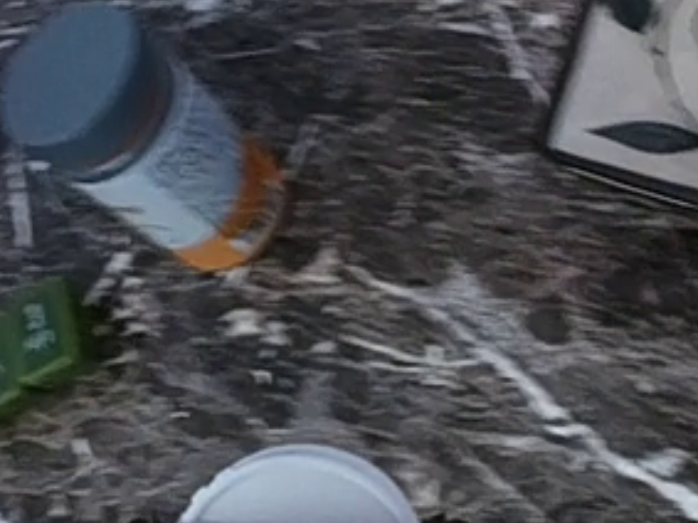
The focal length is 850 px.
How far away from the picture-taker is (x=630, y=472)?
0.24m

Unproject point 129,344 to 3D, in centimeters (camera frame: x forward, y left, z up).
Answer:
(32.5, 8.6, -3.4)

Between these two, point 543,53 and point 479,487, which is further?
point 543,53

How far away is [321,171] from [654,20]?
13.6 cm

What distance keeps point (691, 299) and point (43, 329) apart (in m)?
0.23

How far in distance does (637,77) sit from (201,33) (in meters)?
0.20

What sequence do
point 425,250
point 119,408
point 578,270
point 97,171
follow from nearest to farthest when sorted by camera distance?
1. point 97,171
2. point 578,270
3. point 425,250
4. point 119,408

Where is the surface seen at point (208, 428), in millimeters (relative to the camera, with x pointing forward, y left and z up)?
(300, 50, -61)

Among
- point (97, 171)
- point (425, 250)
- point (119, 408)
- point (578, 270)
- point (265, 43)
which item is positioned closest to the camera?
point (97, 171)

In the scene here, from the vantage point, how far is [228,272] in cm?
32.0

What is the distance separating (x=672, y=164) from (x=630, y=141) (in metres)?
0.02

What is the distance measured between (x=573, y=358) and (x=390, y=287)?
6.9cm

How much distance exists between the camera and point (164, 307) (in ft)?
1.07

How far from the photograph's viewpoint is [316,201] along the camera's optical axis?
0.32m

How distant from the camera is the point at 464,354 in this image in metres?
0.28

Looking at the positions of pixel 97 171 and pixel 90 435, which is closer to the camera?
pixel 97 171

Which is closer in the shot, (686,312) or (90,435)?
(686,312)

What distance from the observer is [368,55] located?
332 mm

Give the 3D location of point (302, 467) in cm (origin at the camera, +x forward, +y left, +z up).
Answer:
(9.4, 0.5, -2.3)

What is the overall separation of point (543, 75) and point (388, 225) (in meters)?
0.08

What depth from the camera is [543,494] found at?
0.822 feet

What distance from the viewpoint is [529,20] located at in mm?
310

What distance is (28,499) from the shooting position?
31.6cm
